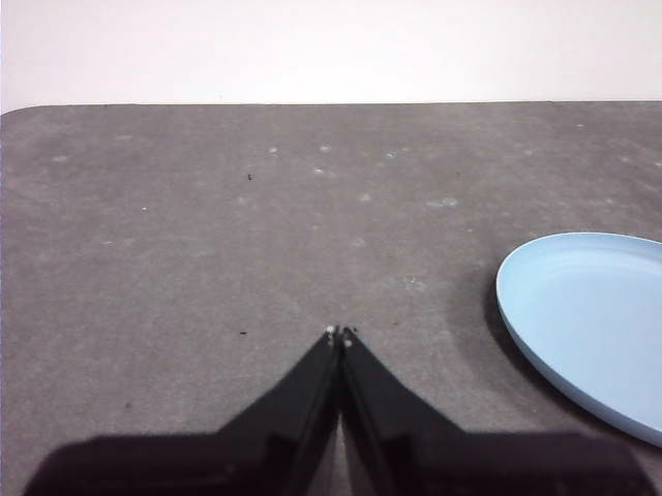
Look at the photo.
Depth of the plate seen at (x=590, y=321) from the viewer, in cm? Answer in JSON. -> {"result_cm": 31.7}
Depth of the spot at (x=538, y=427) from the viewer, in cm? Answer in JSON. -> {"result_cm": 25.0}
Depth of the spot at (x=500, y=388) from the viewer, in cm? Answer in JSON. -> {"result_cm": 27.1}
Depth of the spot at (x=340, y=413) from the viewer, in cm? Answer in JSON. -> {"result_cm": 11.7}
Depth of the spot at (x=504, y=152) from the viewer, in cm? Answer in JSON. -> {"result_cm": 59.4}
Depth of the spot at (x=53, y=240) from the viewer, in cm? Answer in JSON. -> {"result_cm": 38.4}
